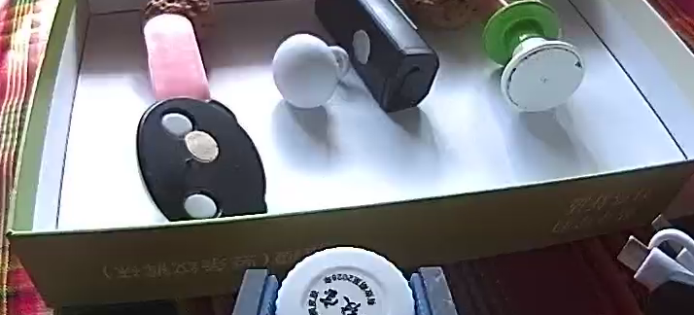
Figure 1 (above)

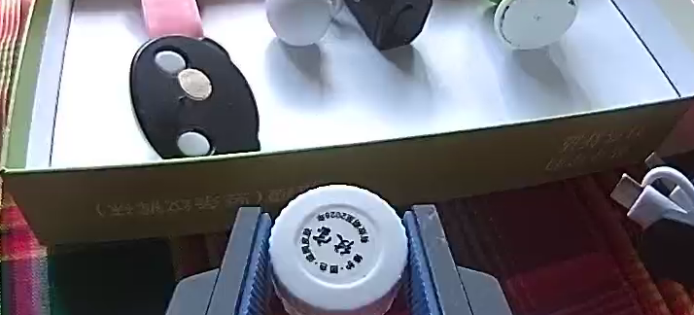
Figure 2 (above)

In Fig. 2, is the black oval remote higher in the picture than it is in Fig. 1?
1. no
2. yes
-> 2. yes
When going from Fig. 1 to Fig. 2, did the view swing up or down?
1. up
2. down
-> 2. down
